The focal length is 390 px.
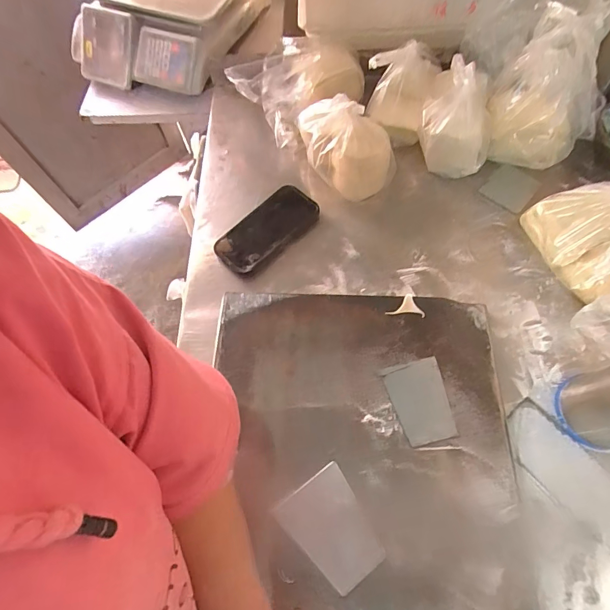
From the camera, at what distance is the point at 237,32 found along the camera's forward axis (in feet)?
2.673

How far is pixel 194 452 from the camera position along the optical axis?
0.908 feet

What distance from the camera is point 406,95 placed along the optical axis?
658 mm

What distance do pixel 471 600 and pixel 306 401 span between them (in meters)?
0.260

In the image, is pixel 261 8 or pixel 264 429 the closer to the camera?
pixel 264 429

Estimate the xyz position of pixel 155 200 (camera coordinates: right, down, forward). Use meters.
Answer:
(-0.636, -0.444, 1.665)

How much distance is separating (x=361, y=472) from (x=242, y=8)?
3.003 ft

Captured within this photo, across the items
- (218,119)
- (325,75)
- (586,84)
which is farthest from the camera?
(218,119)

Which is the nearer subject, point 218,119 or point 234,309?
point 234,309

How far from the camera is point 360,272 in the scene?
59.0 centimetres

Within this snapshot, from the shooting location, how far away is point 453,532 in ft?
1.388

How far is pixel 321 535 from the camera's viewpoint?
0.423 meters

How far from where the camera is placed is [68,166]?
1432 mm

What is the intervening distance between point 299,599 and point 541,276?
524 millimetres

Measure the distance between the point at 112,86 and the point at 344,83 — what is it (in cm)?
51.6

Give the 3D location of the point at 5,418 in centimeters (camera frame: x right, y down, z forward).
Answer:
(-11.0, 4.2, 14.5)

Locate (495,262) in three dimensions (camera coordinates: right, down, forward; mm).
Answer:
(287, -64, 591)

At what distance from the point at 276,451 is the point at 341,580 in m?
0.144

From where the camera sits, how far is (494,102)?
638 millimetres

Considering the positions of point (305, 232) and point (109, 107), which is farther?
point (109, 107)

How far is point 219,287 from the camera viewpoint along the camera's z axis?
596 mm

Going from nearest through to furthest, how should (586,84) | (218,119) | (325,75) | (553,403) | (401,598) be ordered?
(401,598) → (553,403) → (586,84) → (325,75) → (218,119)

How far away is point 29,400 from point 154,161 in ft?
5.458
